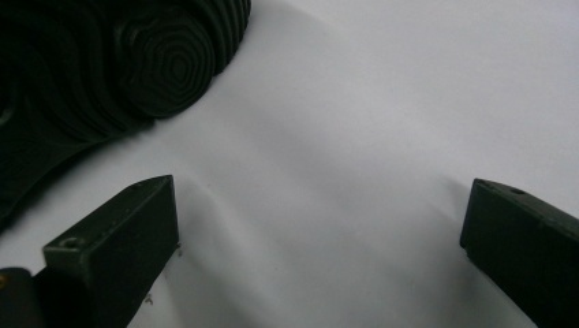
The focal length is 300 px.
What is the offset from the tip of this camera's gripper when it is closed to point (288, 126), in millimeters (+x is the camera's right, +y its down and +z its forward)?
(-9, -22, 11)

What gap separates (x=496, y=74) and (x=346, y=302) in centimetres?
11.4

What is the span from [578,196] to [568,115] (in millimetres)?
34

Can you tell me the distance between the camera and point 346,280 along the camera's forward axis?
99mm

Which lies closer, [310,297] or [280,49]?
[310,297]

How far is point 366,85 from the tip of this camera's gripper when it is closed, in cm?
4.9

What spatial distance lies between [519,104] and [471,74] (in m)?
0.02

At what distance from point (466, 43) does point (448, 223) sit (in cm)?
8.7

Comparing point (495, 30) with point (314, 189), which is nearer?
point (314, 189)

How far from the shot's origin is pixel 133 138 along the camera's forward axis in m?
0.13

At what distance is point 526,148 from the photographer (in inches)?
4.43

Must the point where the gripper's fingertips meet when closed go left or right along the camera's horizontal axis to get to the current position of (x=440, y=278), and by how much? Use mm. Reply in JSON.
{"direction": "right", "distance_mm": 42}

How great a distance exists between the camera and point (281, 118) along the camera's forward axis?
0.12m

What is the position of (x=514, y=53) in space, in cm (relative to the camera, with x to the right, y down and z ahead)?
(10.2, -5.0, 13.3)

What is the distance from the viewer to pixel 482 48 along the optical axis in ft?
0.44

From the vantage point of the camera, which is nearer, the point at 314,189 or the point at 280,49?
the point at 314,189

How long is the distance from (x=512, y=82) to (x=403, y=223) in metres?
0.08

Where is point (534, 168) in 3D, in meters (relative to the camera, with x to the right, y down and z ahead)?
(0.091, 0.002, 0.109)

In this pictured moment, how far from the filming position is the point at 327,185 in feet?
0.36

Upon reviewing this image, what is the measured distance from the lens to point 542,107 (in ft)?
0.39

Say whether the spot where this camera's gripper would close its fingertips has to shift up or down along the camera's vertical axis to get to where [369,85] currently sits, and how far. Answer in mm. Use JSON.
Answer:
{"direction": "up", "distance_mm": 40}

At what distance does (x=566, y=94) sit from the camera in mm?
122

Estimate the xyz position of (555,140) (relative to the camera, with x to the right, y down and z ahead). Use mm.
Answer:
(102, -9, 113)

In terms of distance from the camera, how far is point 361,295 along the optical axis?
0.324 feet
